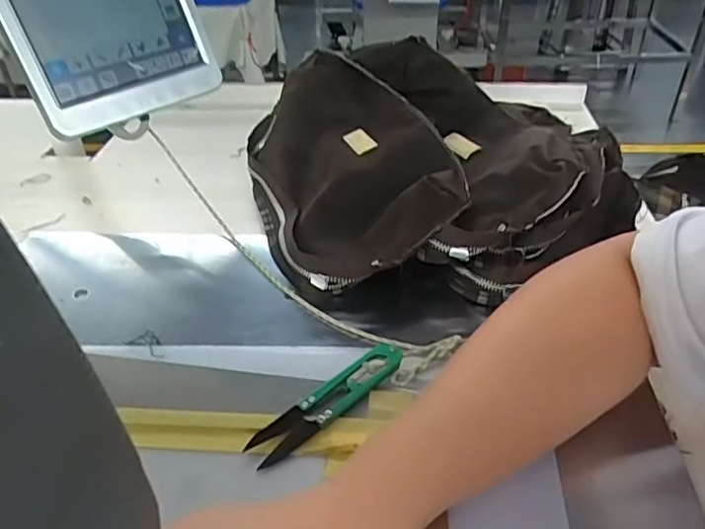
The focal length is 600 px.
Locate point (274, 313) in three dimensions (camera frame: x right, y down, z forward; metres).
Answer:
(-0.054, 0.033, 0.413)

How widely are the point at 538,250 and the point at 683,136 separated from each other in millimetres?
2298

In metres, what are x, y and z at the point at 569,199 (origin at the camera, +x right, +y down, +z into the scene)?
(0.147, -0.044, 0.409)

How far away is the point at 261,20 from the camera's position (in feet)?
7.259

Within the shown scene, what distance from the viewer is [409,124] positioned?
484 millimetres

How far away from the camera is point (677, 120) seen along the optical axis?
7.399 ft

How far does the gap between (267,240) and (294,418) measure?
178 mm

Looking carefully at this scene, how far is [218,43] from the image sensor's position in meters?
2.176

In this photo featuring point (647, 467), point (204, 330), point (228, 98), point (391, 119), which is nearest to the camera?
point (647, 467)

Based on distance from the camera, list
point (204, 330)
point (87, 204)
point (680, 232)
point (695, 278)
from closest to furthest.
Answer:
point (695, 278) → point (680, 232) → point (204, 330) → point (87, 204)

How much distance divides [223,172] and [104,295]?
0.221m

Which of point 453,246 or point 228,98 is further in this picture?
point 228,98

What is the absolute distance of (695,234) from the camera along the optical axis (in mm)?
301

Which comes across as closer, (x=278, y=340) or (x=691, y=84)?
(x=278, y=340)

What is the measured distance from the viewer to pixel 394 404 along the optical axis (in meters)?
0.343

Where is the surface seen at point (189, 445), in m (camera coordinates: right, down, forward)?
(-0.089, 0.099, 0.330)

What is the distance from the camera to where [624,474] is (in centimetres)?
36.3

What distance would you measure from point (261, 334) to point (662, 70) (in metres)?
2.304

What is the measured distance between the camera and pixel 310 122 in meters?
0.522

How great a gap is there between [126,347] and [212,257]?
10.0 cm

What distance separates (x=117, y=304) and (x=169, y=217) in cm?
14.5

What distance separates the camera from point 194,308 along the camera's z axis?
0.416 metres
